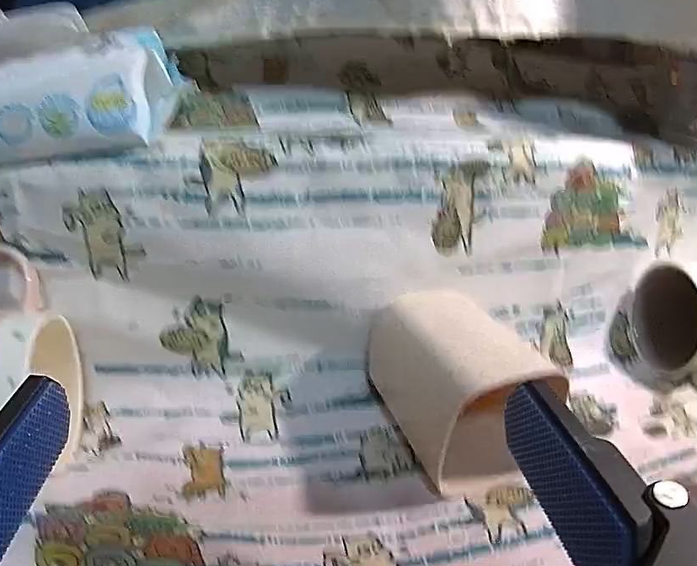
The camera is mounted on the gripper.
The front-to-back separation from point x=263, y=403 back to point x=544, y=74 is 145 mm.
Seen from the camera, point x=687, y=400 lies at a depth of 301 mm.
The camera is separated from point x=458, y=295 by 305 mm.
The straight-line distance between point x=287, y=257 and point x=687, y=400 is 290 mm.
